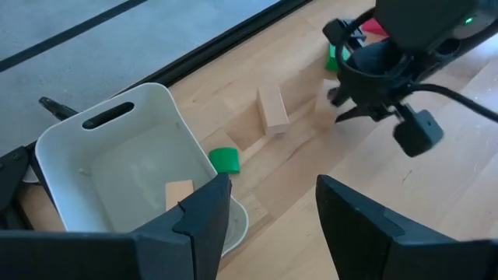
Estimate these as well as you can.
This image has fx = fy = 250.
Query: In this photo, is the white bin seen at (110,164) on the left or the right side of the gripper?
Result: left
Query: The pale wood block seen at (325,111) is fixed in place; which horizontal direction should the white bin seen at (110,164) be shifted to reach it?
Result: right
Query: To reach the pale wood block seen at (325,111), does the green block seen at (223,155) need to go left or right, judging by the image?
Result: right
Query: Relative to the white bin seen at (110,164), is the pale wood block seen at (325,111) up or down in the image?
Result: up
